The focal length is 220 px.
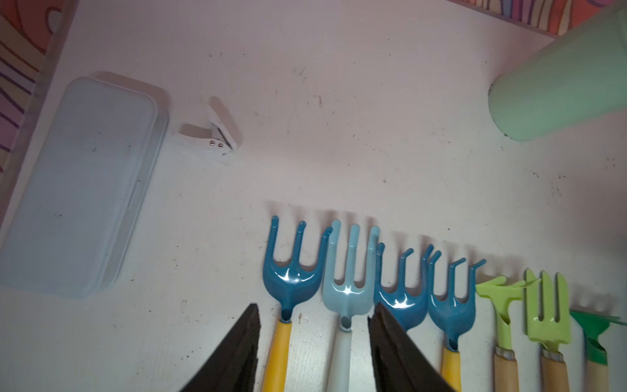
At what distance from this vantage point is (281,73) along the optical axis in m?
0.292

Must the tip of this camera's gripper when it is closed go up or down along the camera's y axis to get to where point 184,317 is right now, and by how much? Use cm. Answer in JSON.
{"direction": "down", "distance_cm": 7.9}

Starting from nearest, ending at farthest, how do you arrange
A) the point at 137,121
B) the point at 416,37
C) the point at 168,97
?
the point at 137,121, the point at 168,97, the point at 416,37

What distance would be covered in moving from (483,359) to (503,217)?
18.3 cm

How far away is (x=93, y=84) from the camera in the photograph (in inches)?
8.92

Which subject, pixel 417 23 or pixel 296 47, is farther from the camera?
pixel 417 23

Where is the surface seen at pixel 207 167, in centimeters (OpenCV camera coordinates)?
(-12.9, -2.9, 26.4)

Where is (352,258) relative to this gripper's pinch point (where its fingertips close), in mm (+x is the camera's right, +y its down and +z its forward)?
(48, 26, 179)

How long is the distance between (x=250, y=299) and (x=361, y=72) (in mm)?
314

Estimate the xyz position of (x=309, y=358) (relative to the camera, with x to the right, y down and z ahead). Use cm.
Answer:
(-0.6, 18.1, 25.7)

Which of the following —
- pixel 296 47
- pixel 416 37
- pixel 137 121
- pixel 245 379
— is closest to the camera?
pixel 245 379

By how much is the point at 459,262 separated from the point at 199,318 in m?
0.323

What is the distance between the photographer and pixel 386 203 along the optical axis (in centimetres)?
29.3

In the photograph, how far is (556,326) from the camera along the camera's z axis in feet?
1.003

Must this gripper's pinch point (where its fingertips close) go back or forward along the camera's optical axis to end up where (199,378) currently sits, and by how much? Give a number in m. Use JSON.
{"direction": "back", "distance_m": 0.036}

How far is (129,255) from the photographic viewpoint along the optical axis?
24.2cm

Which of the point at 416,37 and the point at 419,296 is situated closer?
the point at 419,296

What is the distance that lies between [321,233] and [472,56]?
0.348 metres

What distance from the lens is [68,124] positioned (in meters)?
0.219

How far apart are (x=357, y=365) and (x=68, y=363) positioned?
30.8cm

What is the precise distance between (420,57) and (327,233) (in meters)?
0.281

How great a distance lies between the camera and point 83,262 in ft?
0.692

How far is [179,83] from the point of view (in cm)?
27.0

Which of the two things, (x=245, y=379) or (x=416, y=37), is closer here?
(x=245, y=379)

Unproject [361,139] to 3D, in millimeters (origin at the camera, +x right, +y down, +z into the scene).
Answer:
(65, -69, 298)

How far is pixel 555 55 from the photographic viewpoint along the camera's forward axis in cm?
25.6

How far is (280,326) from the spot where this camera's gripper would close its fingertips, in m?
0.175
